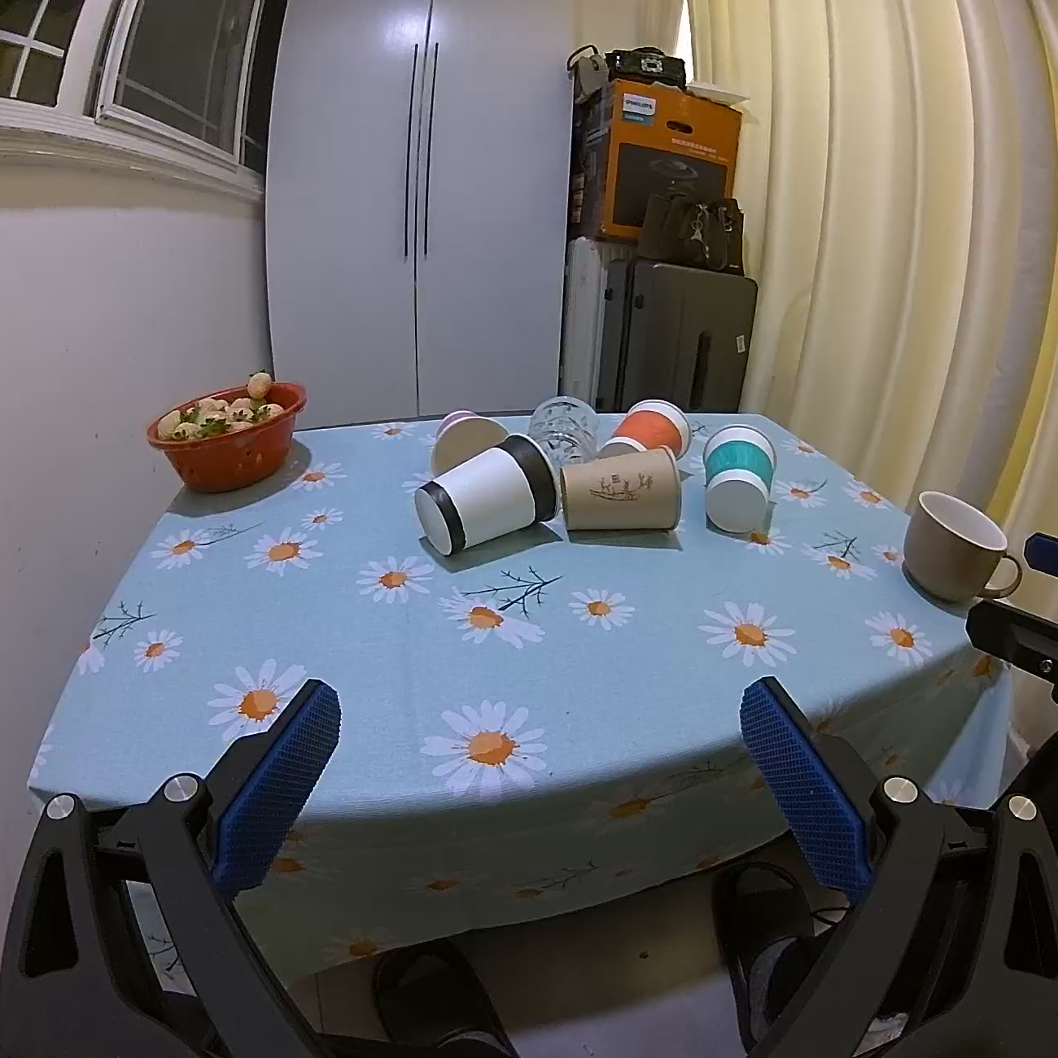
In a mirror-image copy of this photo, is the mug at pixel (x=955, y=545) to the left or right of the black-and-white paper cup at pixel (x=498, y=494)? Left.
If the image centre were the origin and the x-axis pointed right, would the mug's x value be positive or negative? Positive.
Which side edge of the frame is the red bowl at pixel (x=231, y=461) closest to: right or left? Left.
